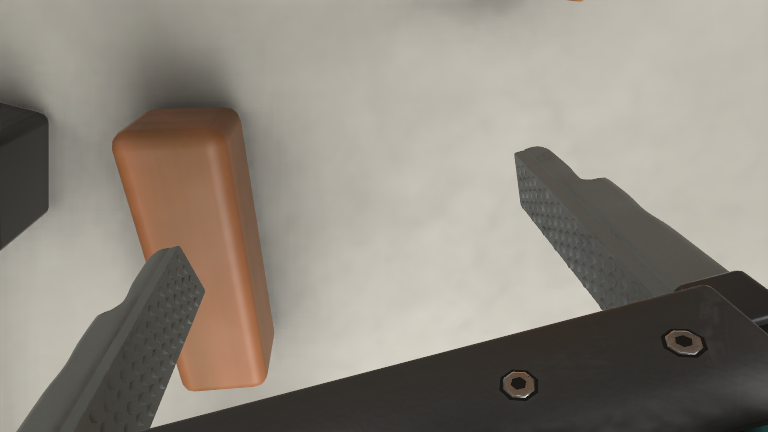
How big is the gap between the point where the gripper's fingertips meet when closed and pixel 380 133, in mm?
117

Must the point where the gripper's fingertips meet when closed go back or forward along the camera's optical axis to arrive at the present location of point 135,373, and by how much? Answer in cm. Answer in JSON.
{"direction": "back", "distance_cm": 4.1}

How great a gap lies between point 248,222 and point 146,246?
49mm

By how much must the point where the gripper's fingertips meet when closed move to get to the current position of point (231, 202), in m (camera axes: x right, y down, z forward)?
(-0.062, -0.009, 0.066)

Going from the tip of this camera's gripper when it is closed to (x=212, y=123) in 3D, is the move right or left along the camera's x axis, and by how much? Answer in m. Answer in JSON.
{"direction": "left", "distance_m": 0.068}

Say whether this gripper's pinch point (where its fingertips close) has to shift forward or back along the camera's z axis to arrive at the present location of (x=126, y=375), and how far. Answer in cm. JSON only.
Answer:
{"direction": "back", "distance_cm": 4.5}

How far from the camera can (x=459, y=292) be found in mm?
316

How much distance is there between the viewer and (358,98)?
24.8cm

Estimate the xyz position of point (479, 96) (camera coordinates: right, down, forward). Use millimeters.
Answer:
(53, -66, 253)

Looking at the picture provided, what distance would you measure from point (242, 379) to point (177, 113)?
15.2 centimetres

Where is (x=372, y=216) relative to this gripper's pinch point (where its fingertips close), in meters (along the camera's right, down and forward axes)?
(0.003, -0.003, 0.130)

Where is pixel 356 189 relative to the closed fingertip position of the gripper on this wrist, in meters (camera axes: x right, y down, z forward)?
(-0.006, -0.019, 0.120)

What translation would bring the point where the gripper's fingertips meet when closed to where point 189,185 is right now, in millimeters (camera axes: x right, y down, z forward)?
(-78, -17, 57)

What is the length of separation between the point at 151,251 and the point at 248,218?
4.9cm

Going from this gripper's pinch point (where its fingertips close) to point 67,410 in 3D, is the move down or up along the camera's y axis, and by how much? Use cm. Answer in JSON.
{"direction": "down", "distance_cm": 3.7}

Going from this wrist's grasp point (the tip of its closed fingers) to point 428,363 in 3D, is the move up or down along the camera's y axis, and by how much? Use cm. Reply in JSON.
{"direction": "down", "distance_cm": 1.8}

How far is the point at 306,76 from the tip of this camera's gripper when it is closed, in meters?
0.119

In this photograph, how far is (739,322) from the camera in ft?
0.187

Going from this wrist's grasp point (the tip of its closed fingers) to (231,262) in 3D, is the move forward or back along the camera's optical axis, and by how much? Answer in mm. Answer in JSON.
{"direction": "forward", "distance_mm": 78}

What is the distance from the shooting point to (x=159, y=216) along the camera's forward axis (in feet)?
0.704
